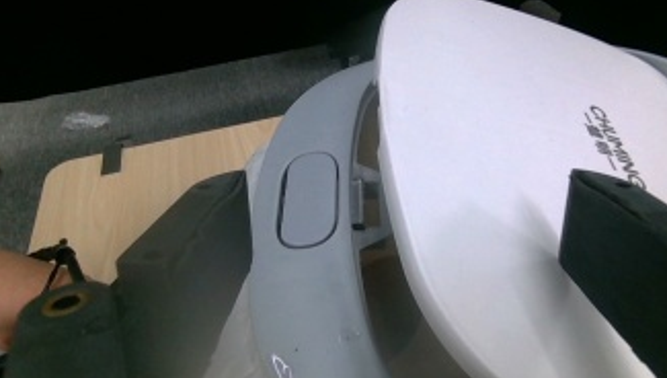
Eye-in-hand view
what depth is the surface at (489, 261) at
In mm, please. 102mm.
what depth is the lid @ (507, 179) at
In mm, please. 132mm.
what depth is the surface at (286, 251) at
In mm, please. 147mm.
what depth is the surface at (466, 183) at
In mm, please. 125mm.
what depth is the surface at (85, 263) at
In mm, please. 450mm.
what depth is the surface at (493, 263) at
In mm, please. 102mm.
